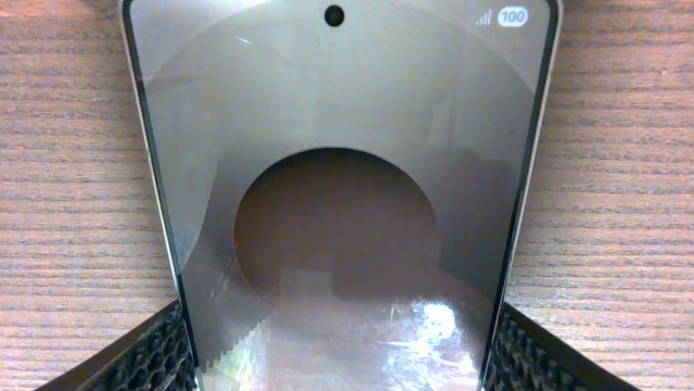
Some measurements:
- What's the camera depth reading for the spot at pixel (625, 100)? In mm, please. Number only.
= 74
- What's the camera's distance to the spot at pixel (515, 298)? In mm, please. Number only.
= 93
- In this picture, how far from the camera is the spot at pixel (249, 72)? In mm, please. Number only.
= 64
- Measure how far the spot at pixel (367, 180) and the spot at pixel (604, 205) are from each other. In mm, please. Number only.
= 58
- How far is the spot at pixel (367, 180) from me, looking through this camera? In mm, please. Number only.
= 77
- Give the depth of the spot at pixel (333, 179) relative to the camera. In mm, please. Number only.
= 76
